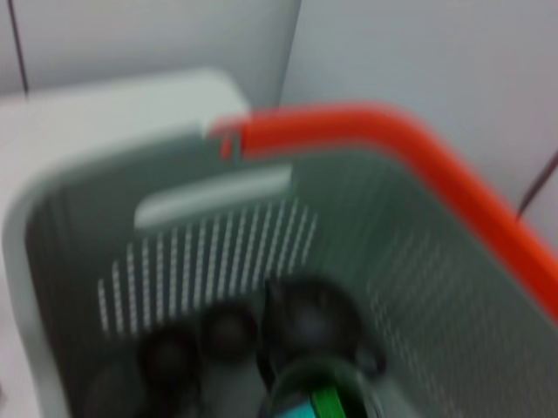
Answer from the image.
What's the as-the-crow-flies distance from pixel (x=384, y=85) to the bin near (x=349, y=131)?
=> 17.4 centimeters.
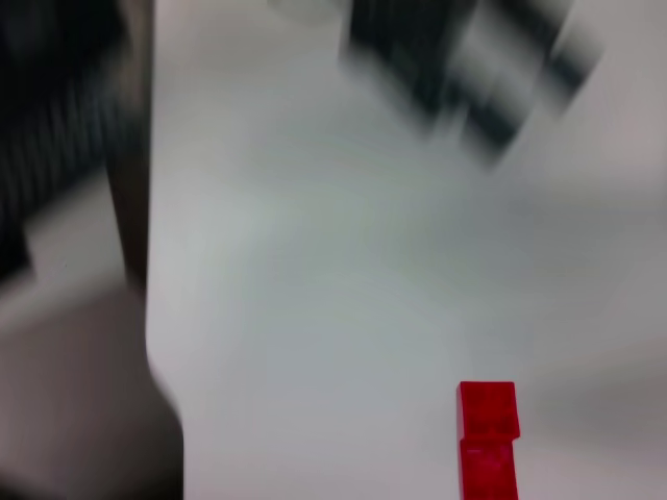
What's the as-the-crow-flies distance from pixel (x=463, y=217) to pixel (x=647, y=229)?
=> 10.2 centimeters.
